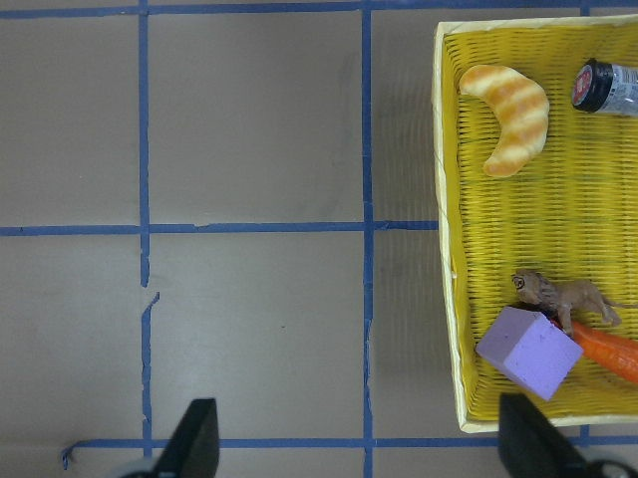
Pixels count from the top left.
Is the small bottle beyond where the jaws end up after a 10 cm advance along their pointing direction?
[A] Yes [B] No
[A]

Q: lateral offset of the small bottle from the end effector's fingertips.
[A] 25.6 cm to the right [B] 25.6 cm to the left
[A]

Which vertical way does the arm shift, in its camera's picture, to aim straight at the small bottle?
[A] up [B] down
[A]

